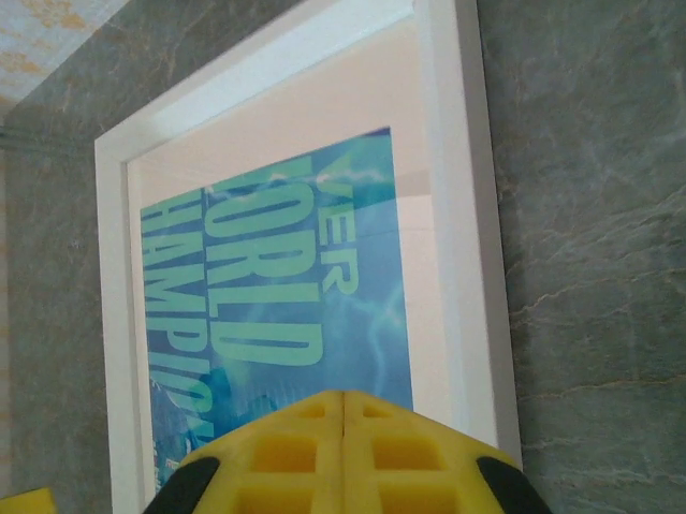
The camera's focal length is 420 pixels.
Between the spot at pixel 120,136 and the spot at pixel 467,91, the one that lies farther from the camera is the spot at pixel 120,136.
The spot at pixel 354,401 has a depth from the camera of 8.3 centimeters.
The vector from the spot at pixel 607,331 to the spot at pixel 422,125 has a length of 11.3 centimeters.
